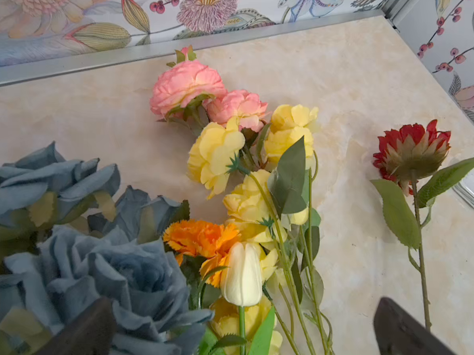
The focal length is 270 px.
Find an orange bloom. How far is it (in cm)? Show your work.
Pixel: (194, 237)
Opposite edges: (171, 225), (227, 256)
Size in the image = sqrt((227 - 171)^2 + (256 - 225)^2) = 64 px
Actual size: about 4.8 cm
Depth = focal length * actual size / size in the image = 270 * 4.8 / 64 = 20.2 cm
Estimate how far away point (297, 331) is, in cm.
25.3
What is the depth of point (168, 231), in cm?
19.7
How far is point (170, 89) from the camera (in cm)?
24.8
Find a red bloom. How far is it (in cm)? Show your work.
Pixel: (413, 148)
Opposite edges: (400, 129), (427, 175)
Size in the image = sqrt((427 - 400)^2 + (175 - 129)^2) = 53 px
Actual size: about 6.5 cm
Depth = focal length * actual size / size in the image = 270 * 6.5 / 53 = 33.1 cm
